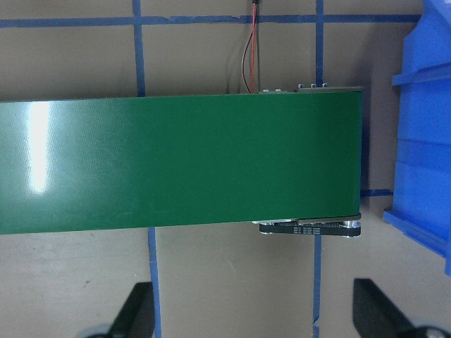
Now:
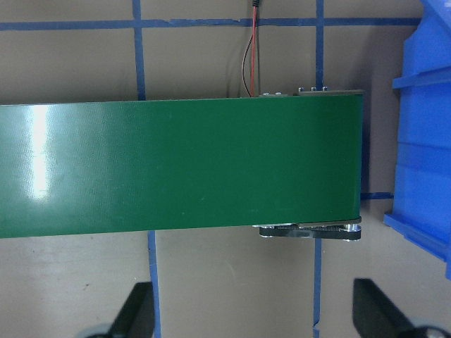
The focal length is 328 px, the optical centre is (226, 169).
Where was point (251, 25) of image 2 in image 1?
[251, 22]
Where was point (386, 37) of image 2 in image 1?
[386, 34]
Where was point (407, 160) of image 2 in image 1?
[407, 157]
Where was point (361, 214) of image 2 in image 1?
[360, 211]
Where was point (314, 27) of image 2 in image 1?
[314, 24]
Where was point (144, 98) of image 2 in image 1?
[144, 94]
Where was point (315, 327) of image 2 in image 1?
[315, 324]
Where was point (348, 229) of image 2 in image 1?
[348, 226]
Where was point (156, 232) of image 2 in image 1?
[156, 228]
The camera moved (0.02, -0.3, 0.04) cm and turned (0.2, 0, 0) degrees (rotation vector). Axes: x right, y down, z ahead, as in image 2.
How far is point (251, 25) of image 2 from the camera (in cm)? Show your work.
In image 1: (251, 22)
Lens distortion: small
With the camera's turn undone = (251, 22) rotated by (-0.2, 0, 0) degrees = (251, 23)
Disparity in y = 23 - 25 = -2 px, too small to triangulate
Estimated depth ≈ 42.5 cm
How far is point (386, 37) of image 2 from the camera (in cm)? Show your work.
In image 1: (386, 34)
Lens distortion: small
With the camera's turn undone = (386, 34) rotated by (-0.2, 0, 0) degrees = (386, 35)
Disparity in y = 35 - 37 = -2 px, too small to triangulate
Estimated depth ≈ 43.9 cm
